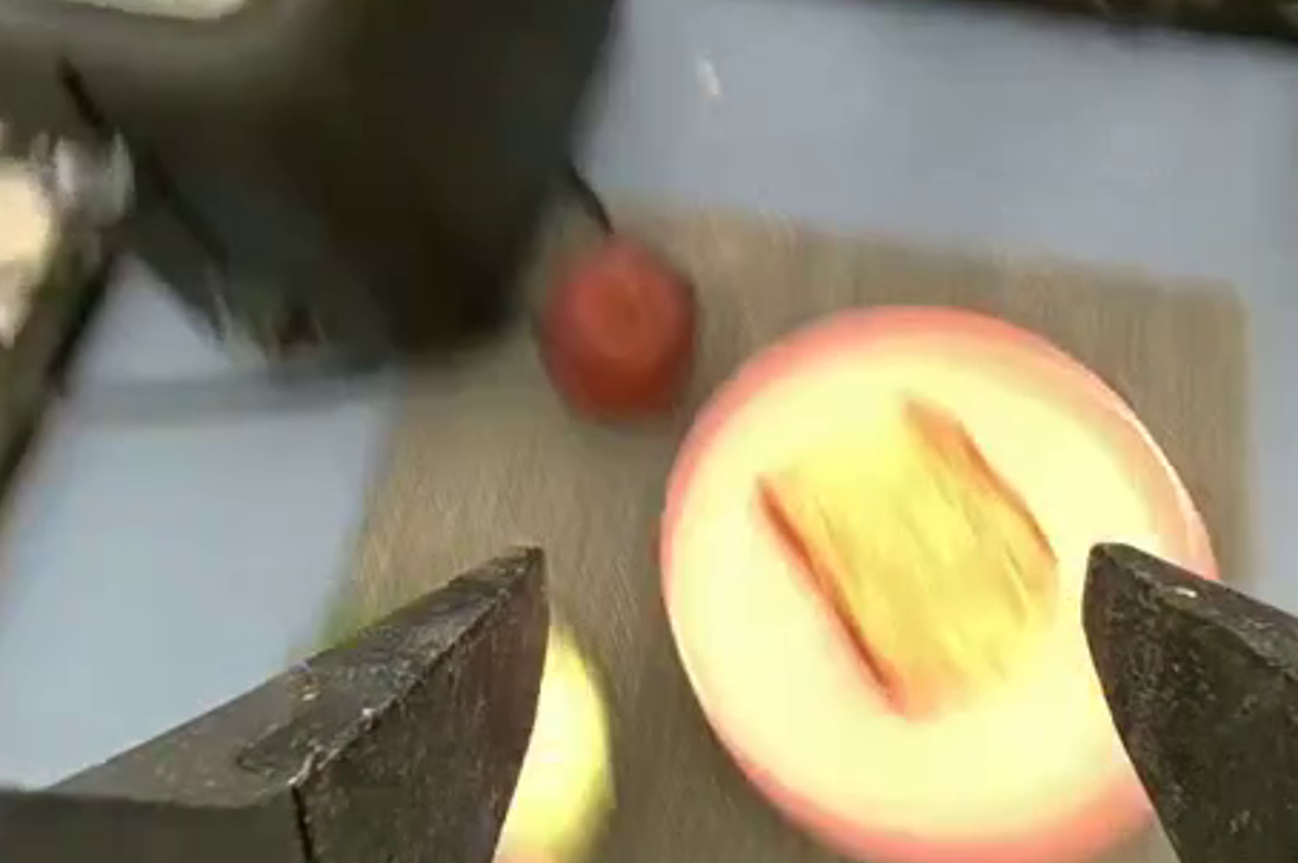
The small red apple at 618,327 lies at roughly 13 inches from the camera.
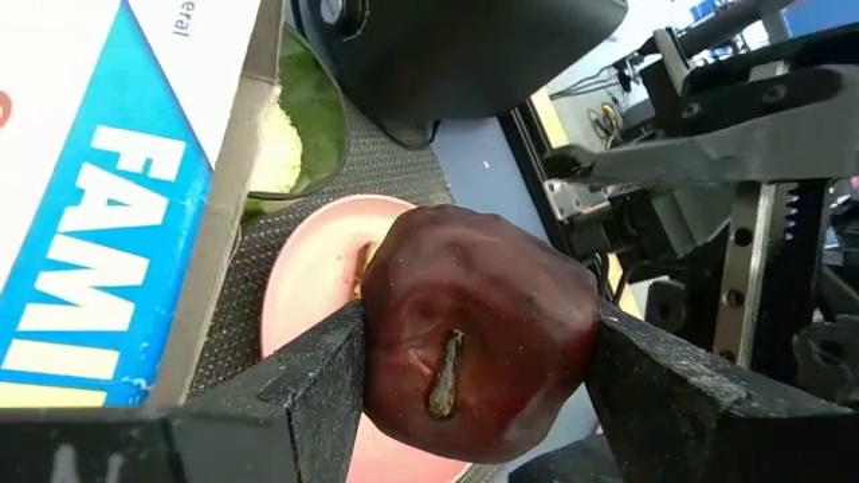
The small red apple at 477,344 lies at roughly 4 inches from the camera.
